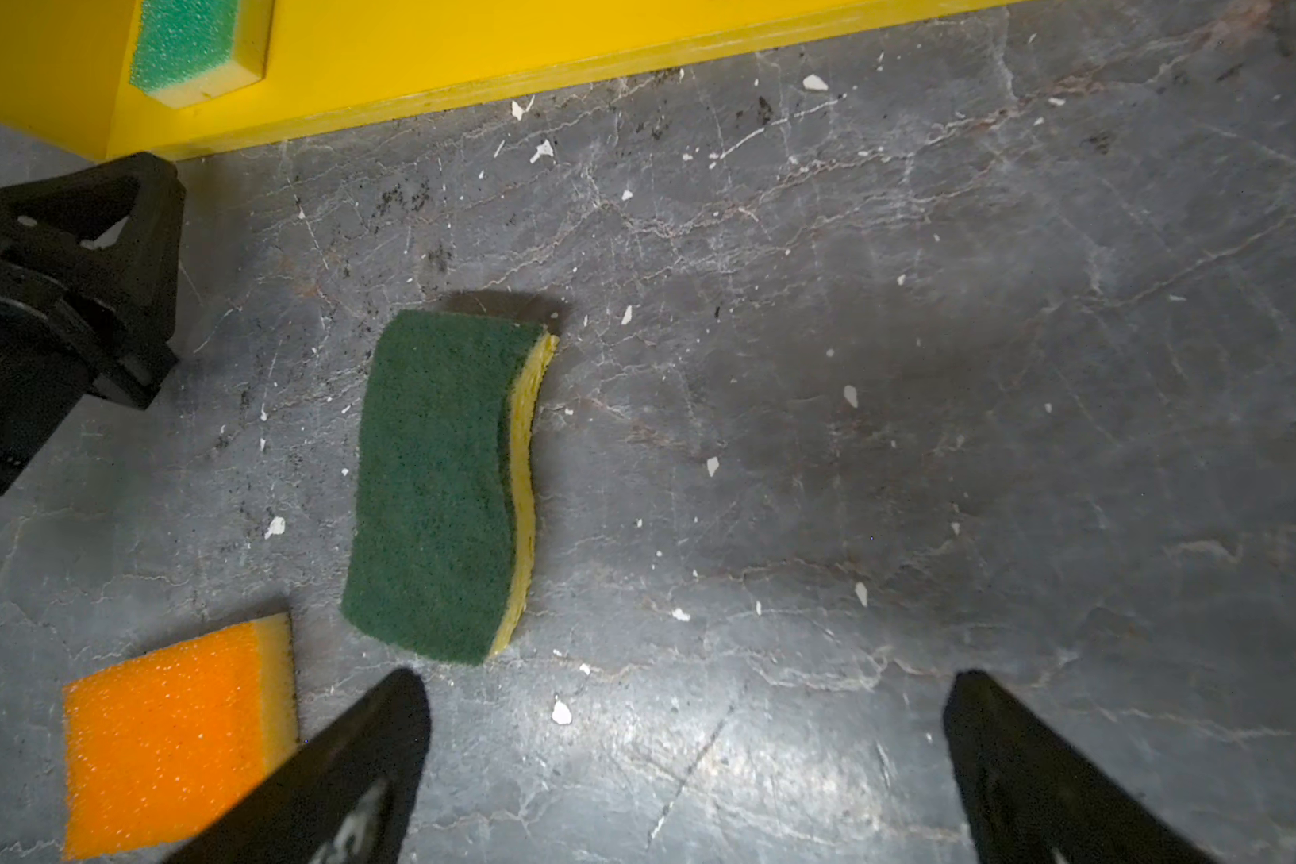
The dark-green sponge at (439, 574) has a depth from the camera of 7 inches.
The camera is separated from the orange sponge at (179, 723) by 9 inches.
